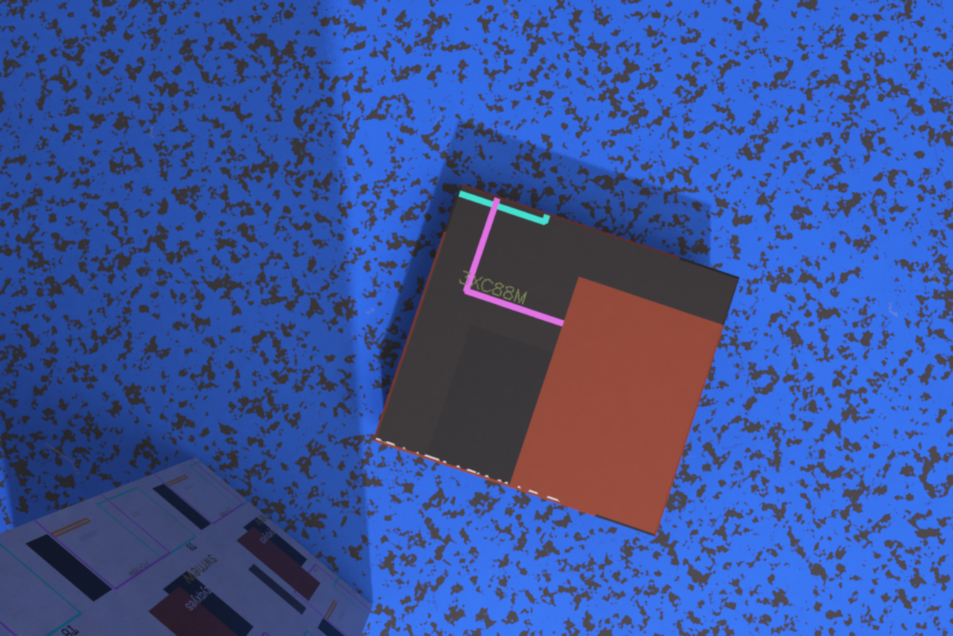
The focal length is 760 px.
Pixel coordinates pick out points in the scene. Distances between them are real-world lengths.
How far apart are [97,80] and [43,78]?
0.66 inches

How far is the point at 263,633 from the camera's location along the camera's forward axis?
0.171 metres

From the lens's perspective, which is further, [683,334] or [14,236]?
[14,236]

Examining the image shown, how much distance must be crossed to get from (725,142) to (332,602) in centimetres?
17.9

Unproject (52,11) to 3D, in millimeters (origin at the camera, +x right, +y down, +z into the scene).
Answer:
(-132, -95, 238)

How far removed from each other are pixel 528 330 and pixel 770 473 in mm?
91

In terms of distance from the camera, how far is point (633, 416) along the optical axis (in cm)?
20.5

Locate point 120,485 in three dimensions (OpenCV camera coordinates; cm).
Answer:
(-10.8, 5.1, 23.2)

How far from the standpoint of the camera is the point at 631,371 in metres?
0.206

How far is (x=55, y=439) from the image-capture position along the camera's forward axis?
0.232m

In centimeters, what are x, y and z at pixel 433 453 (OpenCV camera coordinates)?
(-1.1, 3.6, 20.5)

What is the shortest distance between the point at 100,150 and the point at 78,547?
135 millimetres

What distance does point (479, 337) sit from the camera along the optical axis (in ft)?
0.676

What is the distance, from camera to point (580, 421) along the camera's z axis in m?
0.205

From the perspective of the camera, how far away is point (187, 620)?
6.06 inches

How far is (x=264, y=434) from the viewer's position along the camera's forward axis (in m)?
0.233

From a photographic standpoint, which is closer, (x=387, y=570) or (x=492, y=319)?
(x=492, y=319)

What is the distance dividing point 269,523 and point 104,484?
5.3 centimetres

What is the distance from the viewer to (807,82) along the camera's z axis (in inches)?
9.34

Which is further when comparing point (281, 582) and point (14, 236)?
point (14, 236)

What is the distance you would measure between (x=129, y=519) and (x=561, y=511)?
0.395 feet
